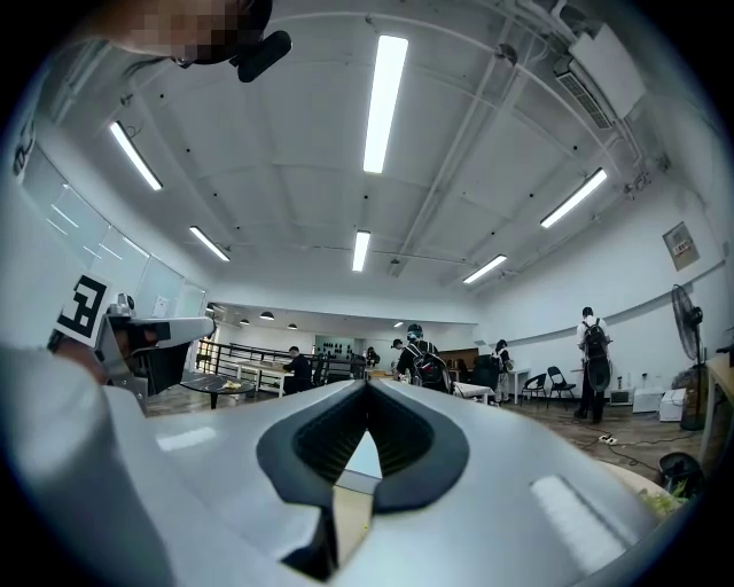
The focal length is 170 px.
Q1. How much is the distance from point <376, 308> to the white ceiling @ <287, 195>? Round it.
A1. My estimate is 3.3 m.

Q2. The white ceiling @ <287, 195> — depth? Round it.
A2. The depth is 2.8 m.

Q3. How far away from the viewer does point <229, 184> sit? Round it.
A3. Somewhere near 2.4 m.

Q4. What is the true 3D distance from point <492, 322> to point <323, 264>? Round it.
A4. Close to 5.1 m.

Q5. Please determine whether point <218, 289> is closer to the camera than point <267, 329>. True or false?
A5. true

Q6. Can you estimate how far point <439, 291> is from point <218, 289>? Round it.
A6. About 6.5 m apart.

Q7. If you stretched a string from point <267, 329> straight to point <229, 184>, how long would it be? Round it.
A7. Looks like 4.5 m.

